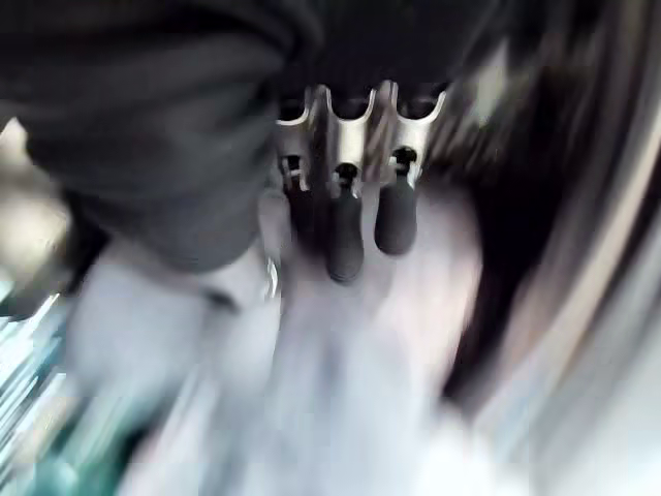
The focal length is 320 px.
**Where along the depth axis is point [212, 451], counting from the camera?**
Roughly 120mm.

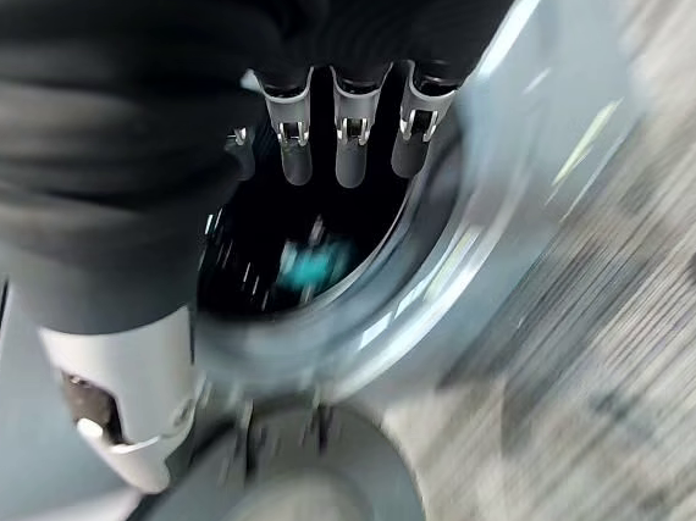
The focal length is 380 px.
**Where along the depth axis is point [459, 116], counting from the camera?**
Roughly 347mm.

